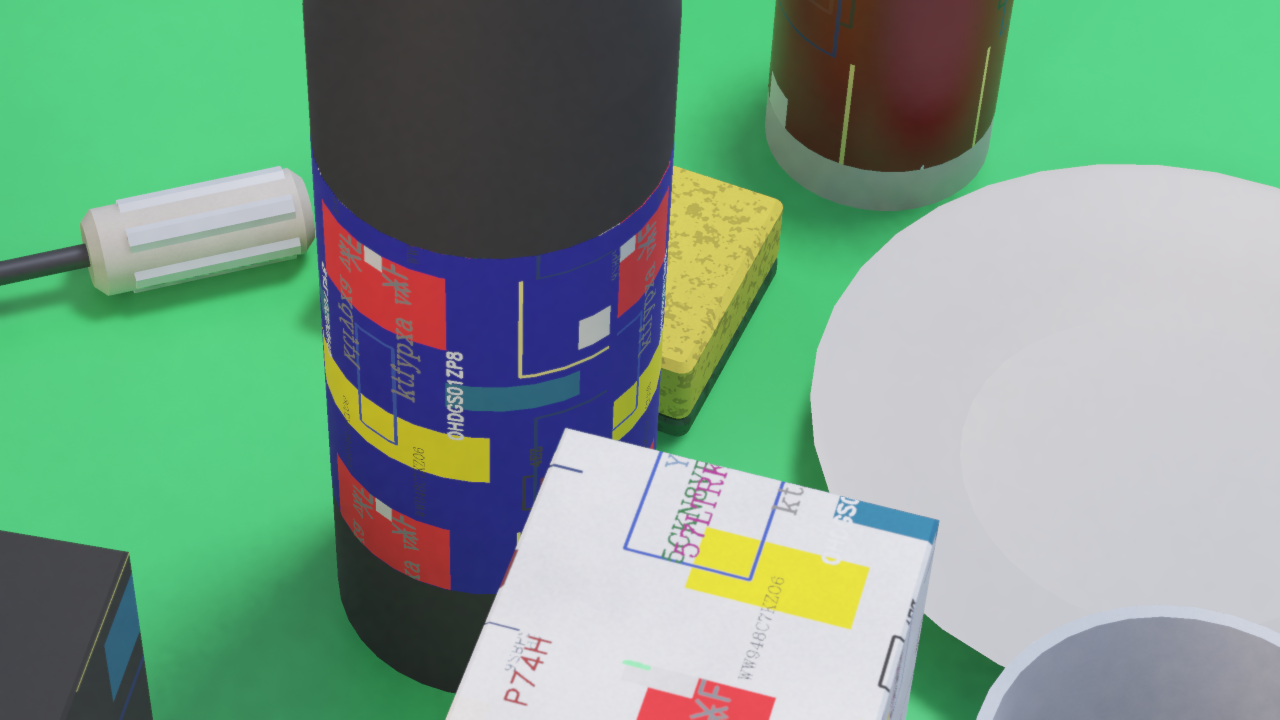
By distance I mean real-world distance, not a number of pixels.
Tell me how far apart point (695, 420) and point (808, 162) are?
0.092 m

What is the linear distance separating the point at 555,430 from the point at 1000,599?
13.8 centimetres

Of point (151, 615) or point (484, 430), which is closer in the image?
point (484, 430)

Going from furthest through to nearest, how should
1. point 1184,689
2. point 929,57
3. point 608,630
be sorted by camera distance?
1. point 929,57
2. point 1184,689
3. point 608,630

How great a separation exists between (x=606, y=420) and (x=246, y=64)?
248 mm

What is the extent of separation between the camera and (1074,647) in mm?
618

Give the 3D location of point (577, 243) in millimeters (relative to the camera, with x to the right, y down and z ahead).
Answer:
(-13, -24, 618)

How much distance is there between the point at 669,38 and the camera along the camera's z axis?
1.986 ft

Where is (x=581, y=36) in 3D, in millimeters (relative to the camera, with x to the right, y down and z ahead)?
(-11, -62, 586)

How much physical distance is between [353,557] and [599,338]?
10.5 centimetres

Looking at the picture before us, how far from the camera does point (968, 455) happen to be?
0.777m

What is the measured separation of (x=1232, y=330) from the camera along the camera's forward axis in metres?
0.808

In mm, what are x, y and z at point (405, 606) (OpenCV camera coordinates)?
(-54, 57, 709)

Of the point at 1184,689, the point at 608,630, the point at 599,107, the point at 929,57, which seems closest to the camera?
the point at 608,630

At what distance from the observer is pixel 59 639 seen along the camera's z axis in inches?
22.68

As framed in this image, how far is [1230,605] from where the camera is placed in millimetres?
748

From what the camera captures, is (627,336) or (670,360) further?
(670,360)

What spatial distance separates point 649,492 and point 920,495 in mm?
243

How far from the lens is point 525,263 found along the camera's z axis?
617mm

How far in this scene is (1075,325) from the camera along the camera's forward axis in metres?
0.808

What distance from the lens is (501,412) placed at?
2.132ft

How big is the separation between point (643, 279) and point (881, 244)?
19.7 centimetres
